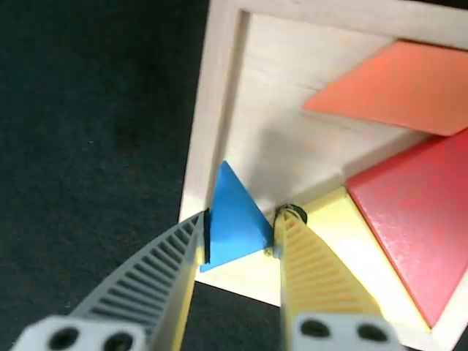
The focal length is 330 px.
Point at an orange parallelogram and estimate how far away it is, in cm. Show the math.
Pixel: (398, 88)
Opposite edges: (384, 123), (399, 41)
Size in the image = √((399 - 384)² + (123 - 41)²) = 83 px
Physical size ≈ 2.5 cm
Depth = focal length · physical size / size in the image = 330 · 2.5 / 83 = 9.9 cm
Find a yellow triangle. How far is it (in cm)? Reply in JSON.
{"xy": [350, 230], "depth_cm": 12.4}
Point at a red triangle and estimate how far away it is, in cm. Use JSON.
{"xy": [425, 211], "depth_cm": 11.5}
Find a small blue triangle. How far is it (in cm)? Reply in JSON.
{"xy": [232, 208], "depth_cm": 11.8}
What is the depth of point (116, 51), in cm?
12.4
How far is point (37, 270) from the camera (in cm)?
17.4
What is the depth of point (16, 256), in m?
0.174
